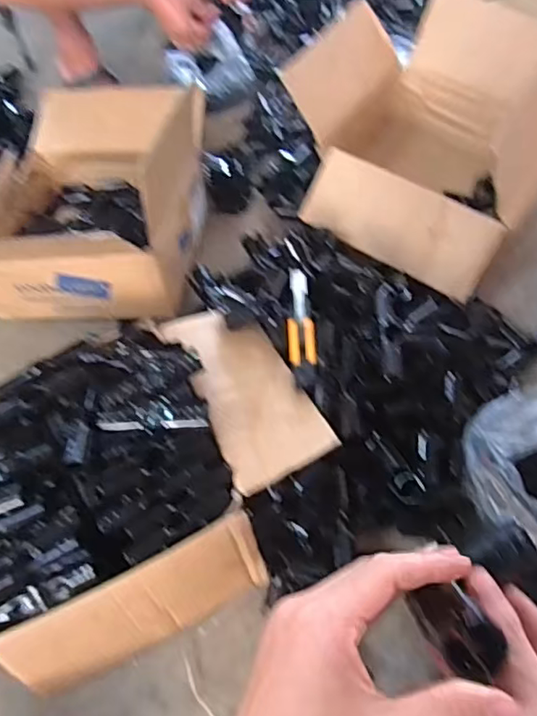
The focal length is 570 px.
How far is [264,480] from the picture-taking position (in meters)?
0.69

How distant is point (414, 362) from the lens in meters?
0.78

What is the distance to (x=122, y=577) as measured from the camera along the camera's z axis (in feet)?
2.13

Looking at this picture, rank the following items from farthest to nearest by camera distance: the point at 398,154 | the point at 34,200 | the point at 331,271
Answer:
the point at 398,154, the point at 34,200, the point at 331,271

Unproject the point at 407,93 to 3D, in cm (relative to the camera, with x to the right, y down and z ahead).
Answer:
(28.1, -53.4, 110.9)

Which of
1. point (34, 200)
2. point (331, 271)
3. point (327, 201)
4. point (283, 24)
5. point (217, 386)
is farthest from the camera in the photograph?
point (283, 24)

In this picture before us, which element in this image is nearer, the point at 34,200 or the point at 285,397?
the point at 285,397

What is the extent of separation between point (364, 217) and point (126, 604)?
2.178 ft

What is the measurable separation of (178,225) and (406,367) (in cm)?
40.8

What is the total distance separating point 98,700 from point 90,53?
1189 millimetres

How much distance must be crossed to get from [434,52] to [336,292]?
1.861ft

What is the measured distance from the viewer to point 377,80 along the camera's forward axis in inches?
39.84

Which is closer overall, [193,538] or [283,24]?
[193,538]

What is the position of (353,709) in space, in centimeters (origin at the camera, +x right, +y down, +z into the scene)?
(3.7, 15.0, 25.1)

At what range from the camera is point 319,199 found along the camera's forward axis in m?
0.94

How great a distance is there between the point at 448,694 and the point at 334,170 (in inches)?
32.08

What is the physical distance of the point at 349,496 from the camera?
0.74 meters

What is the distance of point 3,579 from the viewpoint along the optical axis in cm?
62.4

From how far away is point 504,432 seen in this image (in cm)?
71.1

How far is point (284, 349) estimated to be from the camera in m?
0.78

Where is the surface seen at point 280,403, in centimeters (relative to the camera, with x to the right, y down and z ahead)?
(1.6, 5.8, 73.7)

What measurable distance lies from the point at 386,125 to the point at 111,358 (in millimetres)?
783
